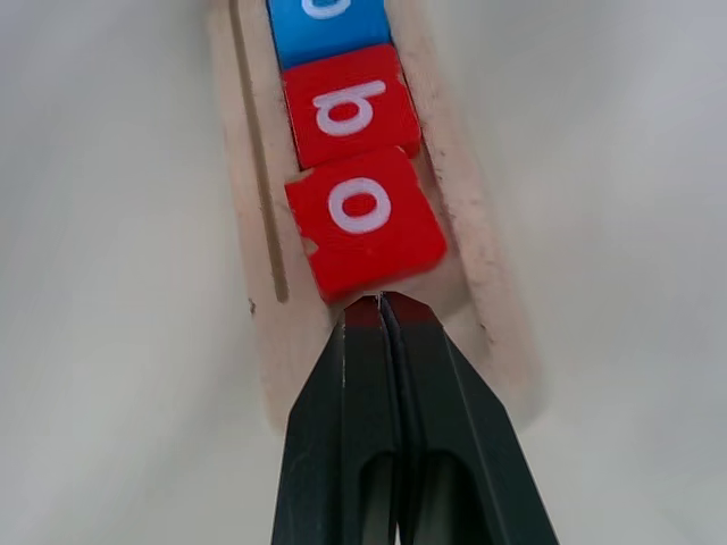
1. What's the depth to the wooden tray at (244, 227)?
11.7 cm.
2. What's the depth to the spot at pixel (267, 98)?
12.5 cm.
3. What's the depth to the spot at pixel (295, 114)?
11.4 cm.
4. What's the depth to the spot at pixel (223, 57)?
13.0 cm.
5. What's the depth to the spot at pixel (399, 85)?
11.3 cm.
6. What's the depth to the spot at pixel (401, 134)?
10.9 cm.
